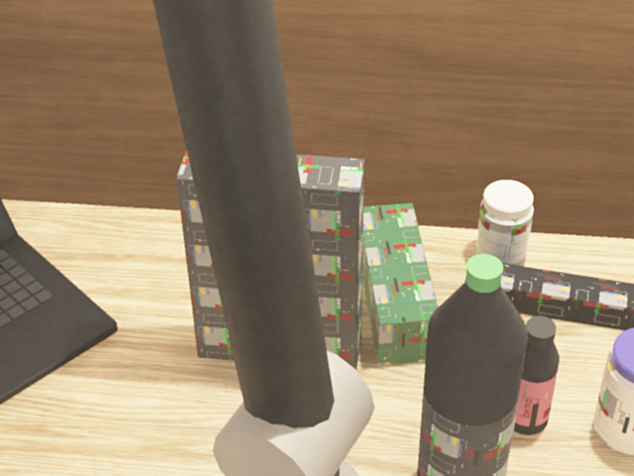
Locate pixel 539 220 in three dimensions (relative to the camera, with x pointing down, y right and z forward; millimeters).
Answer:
(-27, 349, 1863)

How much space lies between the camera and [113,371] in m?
1.325

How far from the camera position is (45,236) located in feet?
4.895

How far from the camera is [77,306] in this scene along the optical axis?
138.3cm

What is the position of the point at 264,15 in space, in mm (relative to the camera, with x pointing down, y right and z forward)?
(-148, -35, 792)

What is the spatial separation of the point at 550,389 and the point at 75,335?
0.532m

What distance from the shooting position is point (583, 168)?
5.854ft

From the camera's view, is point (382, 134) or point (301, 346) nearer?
point (301, 346)

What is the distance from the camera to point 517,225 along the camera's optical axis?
1371 mm

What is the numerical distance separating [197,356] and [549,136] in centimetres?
69.3

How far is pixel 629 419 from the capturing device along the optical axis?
119.2 centimetres

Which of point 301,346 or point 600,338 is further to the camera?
point 600,338

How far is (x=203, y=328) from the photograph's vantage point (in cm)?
130.4

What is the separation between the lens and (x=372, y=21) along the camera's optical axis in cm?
165.2

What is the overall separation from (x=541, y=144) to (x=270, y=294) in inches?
36.85

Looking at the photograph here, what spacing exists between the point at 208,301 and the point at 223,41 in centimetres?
53.3

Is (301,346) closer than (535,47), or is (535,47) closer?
(301,346)

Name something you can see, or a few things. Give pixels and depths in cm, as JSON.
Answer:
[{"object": "box", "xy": [396, 284], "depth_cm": 132.5}]
